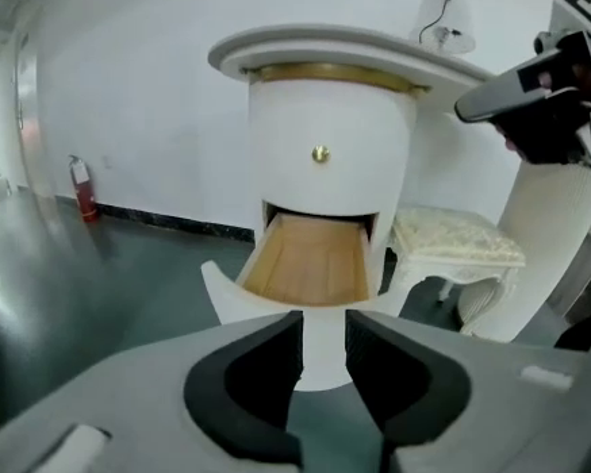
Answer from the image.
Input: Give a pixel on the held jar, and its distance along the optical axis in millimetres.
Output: not in the image
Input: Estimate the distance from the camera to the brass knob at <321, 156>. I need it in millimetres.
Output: 304
